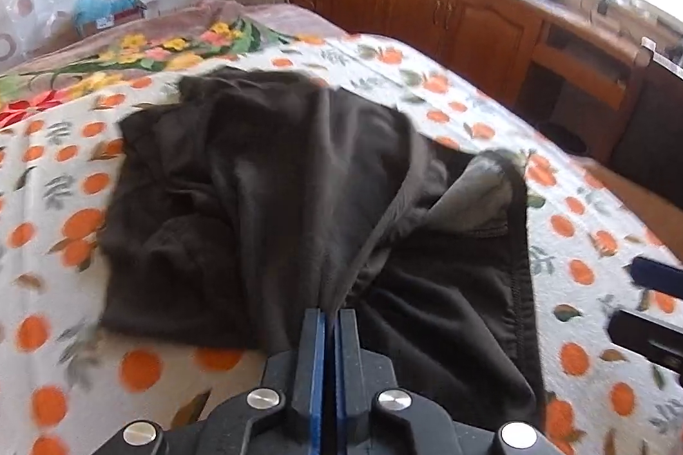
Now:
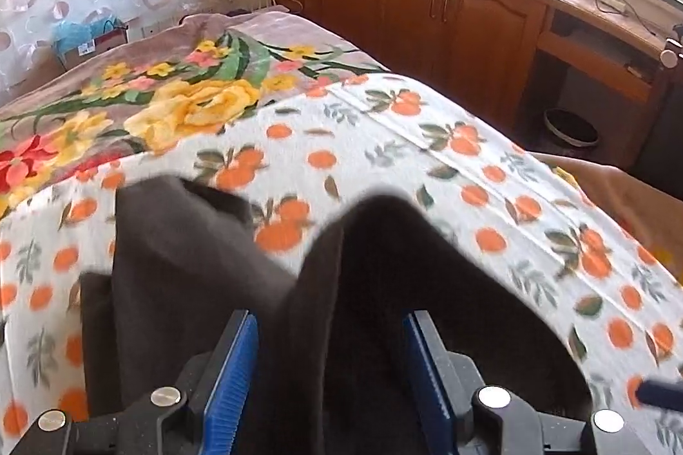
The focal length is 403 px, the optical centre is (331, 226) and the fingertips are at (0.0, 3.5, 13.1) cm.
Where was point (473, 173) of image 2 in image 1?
[439, 104]
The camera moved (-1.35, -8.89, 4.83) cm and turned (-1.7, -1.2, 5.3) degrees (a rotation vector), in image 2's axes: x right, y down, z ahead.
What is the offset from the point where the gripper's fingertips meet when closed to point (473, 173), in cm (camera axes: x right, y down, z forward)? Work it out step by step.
Match in image 1: (439, 104)
Lens distortion: too large to triangulate
Depth by eye ≈ 28.6 cm
Right of the camera ≈ 10.6 cm
Down from the camera ≈ -4.0 cm
Offset = (right, down, depth) − fingertips = (10.6, -4.0, 28.6) − (0.0, 3.5, 13.1) = (10.6, -7.5, 15.5) cm
Between the fingers? no
